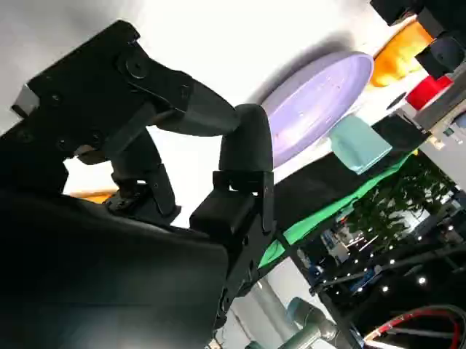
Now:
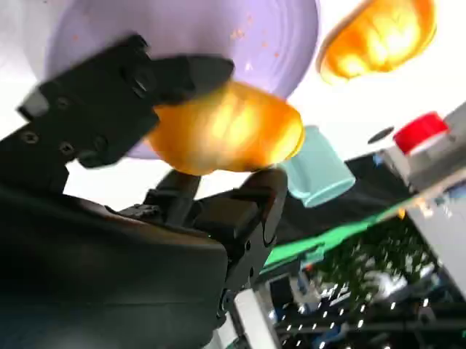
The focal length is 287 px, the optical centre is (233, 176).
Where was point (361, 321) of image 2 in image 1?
[392, 259]
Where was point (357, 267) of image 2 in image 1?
[380, 210]
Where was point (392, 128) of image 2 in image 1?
[404, 93]
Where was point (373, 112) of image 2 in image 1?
[391, 89]
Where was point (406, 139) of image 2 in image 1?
[416, 98]
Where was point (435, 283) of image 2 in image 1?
[456, 208]
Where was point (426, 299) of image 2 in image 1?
[450, 225]
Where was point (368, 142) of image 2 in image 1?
[387, 109]
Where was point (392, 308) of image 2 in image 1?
[419, 241]
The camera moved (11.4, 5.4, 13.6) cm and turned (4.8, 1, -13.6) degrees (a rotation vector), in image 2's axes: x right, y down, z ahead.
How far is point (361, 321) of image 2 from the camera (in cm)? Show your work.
In image 1: (392, 259)
Lens distortion: small
Corrected for the turn = (392, 259) rotated by (-4.8, -1, 13.6) degrees = (363, 321)
Disparity in x = 363 - 361 = 2 px, too small to triangulate
Depth by eye ~ 447.4 cm
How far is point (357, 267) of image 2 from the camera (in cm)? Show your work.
In image 1: (380, 210)
Lens distortion: small
Corrected for the turn = (380, 210) rotated by (-4.8, -1, 13.6) degrees = (361, 268)
Disparity in x = 361 - 357 = 4 px, too small to triangulate
Depth by eye ~ 387.0 cm
